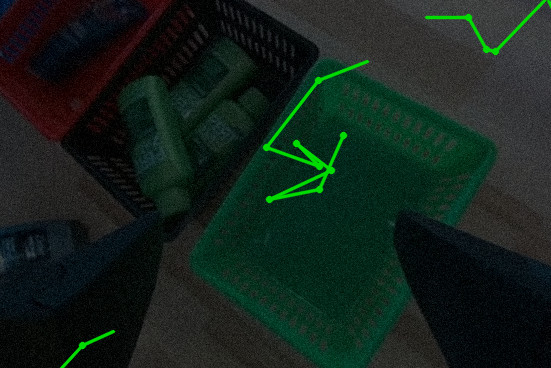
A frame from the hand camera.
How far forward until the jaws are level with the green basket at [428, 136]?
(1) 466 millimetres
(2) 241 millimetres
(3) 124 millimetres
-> 3
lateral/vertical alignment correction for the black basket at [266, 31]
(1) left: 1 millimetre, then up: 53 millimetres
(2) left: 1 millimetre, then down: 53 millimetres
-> 1
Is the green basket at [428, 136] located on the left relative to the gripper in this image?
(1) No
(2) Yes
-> 1
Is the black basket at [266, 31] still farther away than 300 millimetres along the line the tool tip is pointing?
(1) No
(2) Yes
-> 1
